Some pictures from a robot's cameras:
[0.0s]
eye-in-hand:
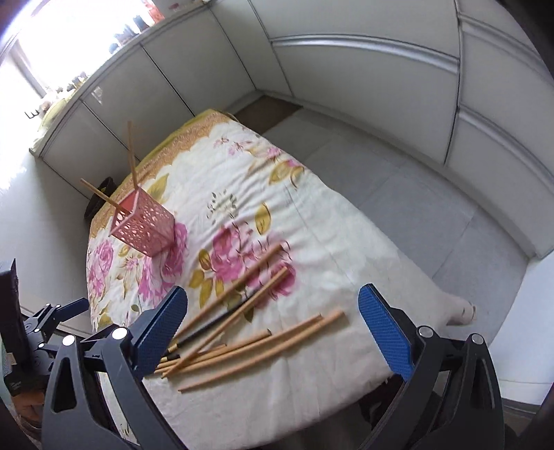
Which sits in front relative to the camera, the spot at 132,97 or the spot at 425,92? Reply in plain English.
The spot at 425,92 is nearer the lens.
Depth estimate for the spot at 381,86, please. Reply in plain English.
Maybe 44.7 centimetres.
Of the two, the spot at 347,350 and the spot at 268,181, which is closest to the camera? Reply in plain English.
The spot at 347,350 is nearer the lens.
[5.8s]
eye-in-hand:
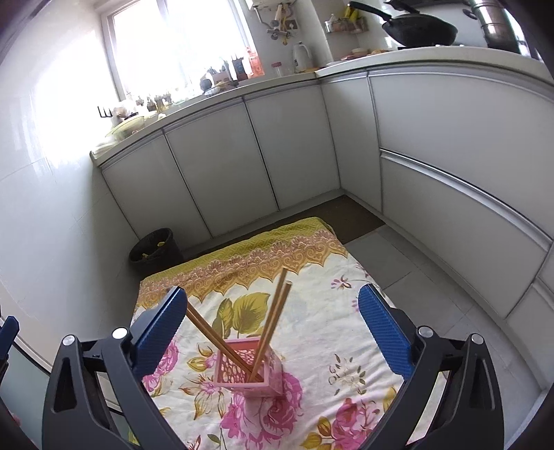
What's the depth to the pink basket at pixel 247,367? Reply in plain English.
27.0 centimetres from the camera.
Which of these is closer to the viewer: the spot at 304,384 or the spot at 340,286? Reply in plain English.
It's the spot at 304,384.
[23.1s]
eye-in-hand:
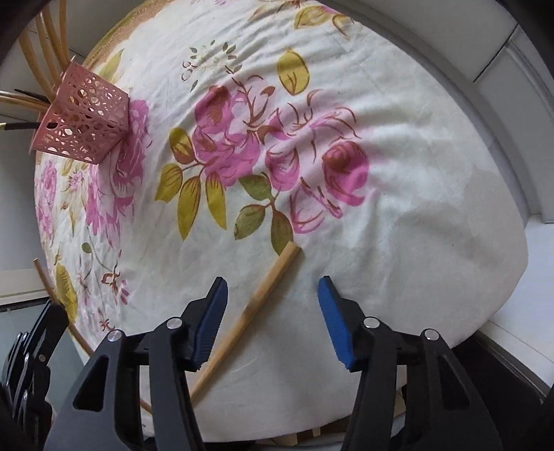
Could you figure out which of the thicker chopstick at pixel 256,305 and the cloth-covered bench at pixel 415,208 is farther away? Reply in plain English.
The farther one is the thicker chopstick.
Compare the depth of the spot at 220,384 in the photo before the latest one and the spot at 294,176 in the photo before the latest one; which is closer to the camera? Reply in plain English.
Going with the spot at 220,384 in the photo before the latest one.
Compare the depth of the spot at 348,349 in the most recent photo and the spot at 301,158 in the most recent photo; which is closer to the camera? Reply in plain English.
The spot at 348,349 in the most recent photo.
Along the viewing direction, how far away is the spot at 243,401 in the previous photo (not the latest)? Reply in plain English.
About 27.1 centimetres.
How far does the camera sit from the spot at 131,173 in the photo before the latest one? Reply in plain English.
Maybe 86.9 centimetres.
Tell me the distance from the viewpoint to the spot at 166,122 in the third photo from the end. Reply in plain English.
96.9 centimetres or so.
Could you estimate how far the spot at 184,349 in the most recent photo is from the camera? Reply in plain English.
Approximately 6.7 centimetres.
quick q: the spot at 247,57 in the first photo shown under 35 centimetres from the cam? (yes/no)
No.
